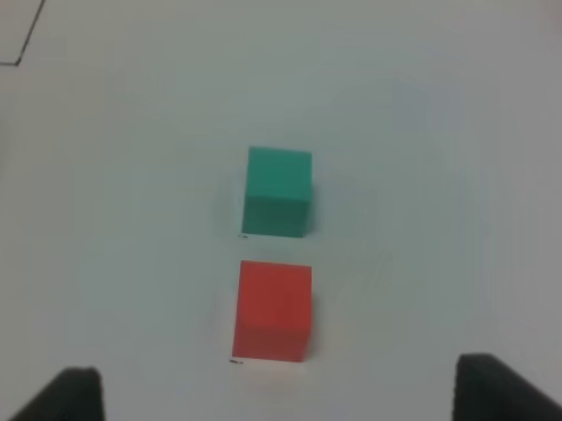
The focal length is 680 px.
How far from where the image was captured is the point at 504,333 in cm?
41.9

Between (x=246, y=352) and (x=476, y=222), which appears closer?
(x=246, y=352)

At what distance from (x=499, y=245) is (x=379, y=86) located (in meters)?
0.166

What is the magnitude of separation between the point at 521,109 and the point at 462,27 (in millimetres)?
107

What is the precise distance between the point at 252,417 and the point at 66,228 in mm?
169

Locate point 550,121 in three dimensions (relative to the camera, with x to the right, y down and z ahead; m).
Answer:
(0.208, -0.069, 0.548)

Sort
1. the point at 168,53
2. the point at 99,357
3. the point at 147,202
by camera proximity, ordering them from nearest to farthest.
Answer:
the point at 99,357 < the point at 147,202 < the point at 168,53

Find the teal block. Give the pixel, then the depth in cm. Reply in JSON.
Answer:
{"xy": [278, 189], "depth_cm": 41.6}

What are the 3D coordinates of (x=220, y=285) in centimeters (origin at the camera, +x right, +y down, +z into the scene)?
(-3.7, 4.6, 41.5)

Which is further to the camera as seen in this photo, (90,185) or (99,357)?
(90,185)

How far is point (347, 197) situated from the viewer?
1.555 feet

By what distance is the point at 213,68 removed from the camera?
545 millimetres

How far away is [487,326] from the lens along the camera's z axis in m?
0.420

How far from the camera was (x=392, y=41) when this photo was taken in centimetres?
59.5

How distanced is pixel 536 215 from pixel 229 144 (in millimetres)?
219

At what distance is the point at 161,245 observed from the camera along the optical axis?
42.9 cm

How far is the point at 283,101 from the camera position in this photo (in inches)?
20.88

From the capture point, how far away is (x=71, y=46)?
541mm

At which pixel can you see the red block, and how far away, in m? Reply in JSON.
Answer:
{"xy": [275, 310], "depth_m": 0.364}
